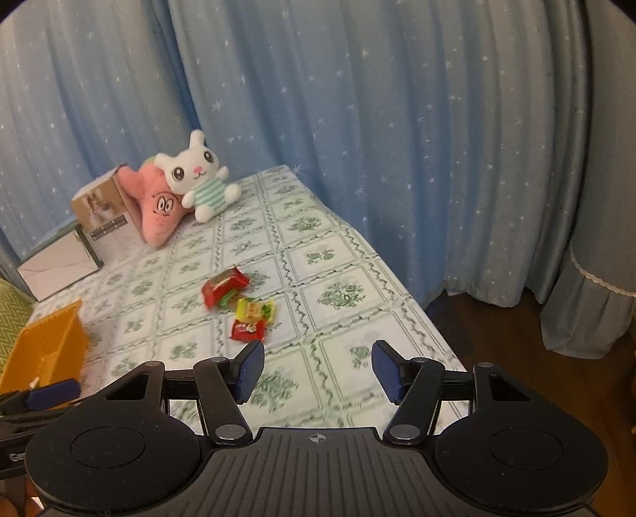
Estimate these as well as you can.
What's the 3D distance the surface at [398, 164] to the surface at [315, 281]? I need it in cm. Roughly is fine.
Around 59 cm, point to point.

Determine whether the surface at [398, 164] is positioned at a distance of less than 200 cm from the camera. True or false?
true

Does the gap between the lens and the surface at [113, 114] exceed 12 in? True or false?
true

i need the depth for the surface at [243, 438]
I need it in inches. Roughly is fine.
Somewhere near 2 in.

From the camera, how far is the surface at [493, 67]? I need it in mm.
Maybe 606 mm.

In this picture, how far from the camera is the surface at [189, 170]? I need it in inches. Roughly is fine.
Close to 21 in.

